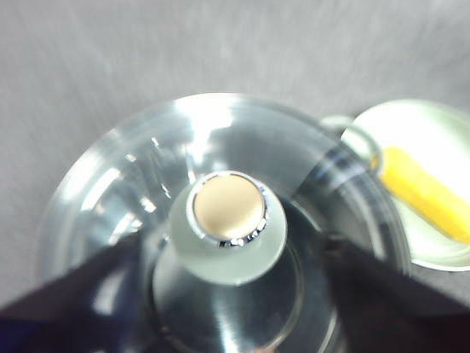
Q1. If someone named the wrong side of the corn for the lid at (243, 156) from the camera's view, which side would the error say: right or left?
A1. right

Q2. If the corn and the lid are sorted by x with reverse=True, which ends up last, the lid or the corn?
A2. the lid

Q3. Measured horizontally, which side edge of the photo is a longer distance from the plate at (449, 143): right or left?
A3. left

